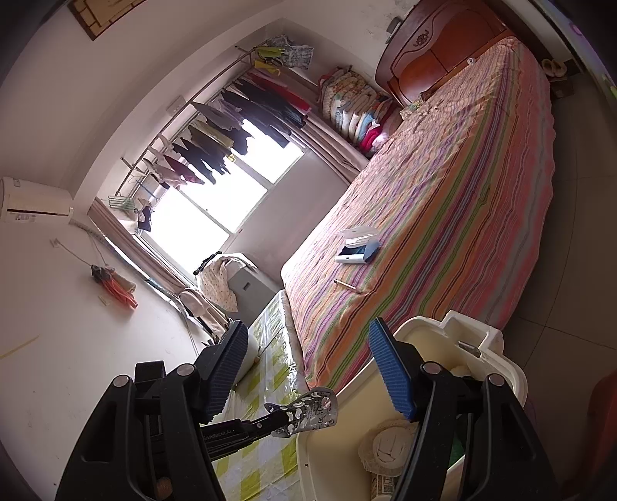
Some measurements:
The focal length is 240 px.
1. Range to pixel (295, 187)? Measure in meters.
Approx. 2.90m
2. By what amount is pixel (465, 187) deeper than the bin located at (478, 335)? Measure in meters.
Approx. 0.24m
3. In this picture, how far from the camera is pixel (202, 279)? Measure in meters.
Approx. 2.25m
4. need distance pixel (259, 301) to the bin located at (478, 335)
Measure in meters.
Approx. 2.32m
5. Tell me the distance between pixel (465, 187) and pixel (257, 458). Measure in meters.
Approx. 0.63m
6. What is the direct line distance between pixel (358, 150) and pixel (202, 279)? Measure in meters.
Approx. 2.32m
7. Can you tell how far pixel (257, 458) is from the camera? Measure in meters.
Approx. 0.27m
